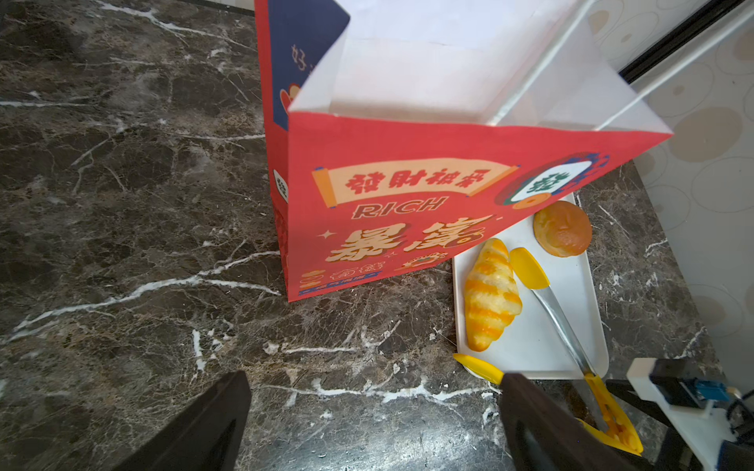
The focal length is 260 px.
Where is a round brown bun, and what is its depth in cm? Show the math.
Position in the image: (561, 221)
Endpoints: (539, 243), (587, 217)
Apparent span = √((587 − 539)² + (243 − 217)²) = 55 px
True span ≈ 8.6 cm
Depth = focal length × true span / apparent span = 260 × 8.6 / 55 = 40.7 cm
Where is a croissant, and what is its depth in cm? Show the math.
Position in the image: (493, 301)
Endpoints: (465, 296), (518, 292)
Apparent span = √((518 − 465)² + (296 − 292)²) = 53 px
True span ≈ 7.0 cm
Depth = focal length × true span / apparent span = 260 × 7.0 / 53 = 34.3 cm
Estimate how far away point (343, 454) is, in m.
0.28
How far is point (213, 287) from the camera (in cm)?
29.5
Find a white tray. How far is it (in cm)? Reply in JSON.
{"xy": [530, 350], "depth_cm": 39.2}
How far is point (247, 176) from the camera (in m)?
0.34
